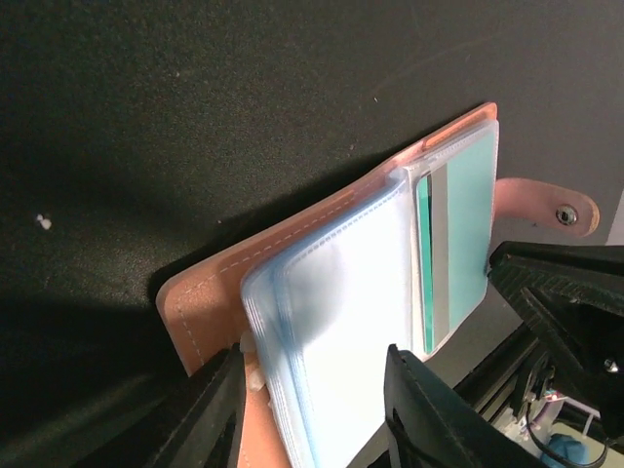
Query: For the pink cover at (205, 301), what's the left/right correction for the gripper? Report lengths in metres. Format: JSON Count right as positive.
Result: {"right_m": -0.023}
